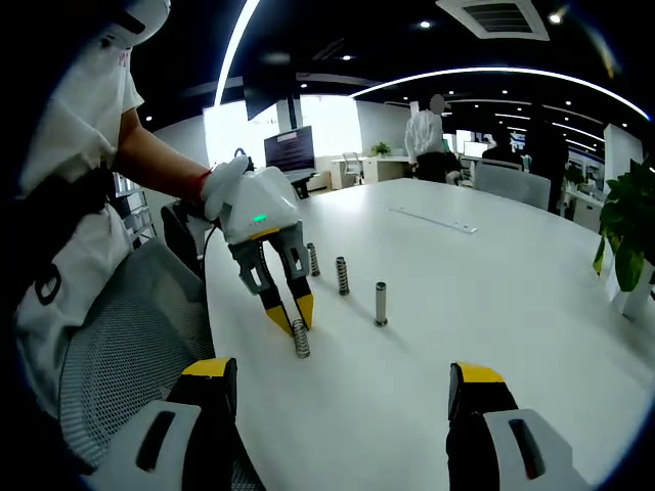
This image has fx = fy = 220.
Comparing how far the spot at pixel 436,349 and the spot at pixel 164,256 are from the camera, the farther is the spot at pixel 164,256.
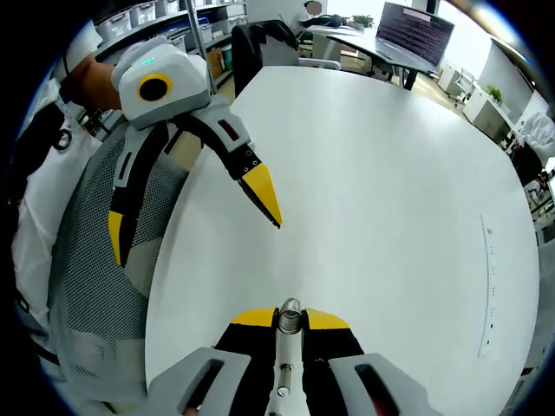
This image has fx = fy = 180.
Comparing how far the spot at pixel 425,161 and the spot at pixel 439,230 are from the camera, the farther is the spot at pixel 425,161.
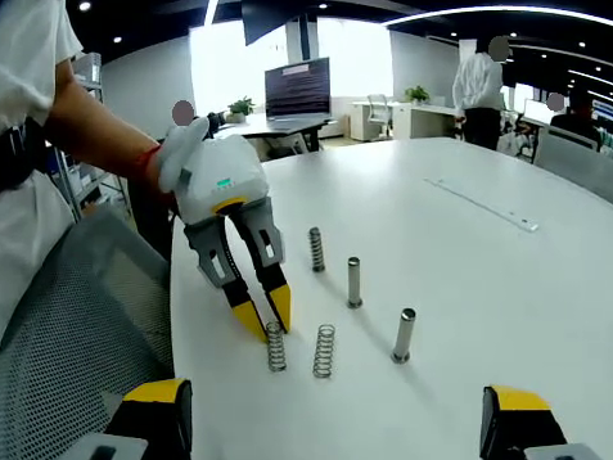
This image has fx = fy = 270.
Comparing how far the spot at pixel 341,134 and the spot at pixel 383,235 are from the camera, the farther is the spot at pixel 341,134.
